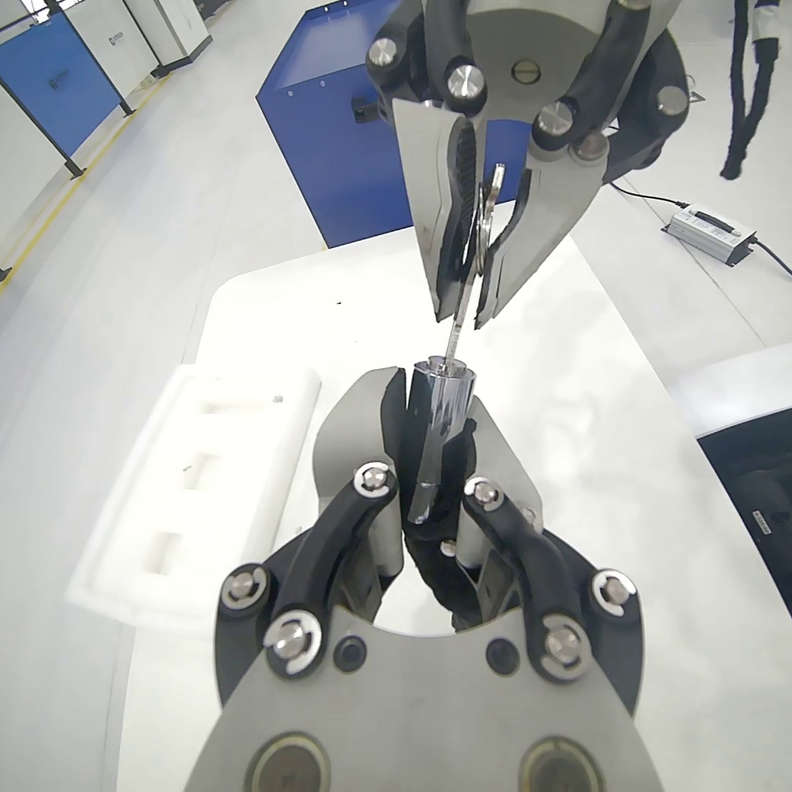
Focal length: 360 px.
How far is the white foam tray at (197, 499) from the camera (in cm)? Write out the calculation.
Actual span ≈ 28.1 cm
Opposite edges: (143, 626), (255, 377)
Span in pixels = √((255 - 143)² + (626 - 377)²) = 273 px
Depth = focal length × actual span / span in pixels = 360 × 28.1 / 273 = 37.1 cm
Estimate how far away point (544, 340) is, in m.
0.44
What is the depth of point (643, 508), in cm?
32.6
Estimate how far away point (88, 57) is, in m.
3.15
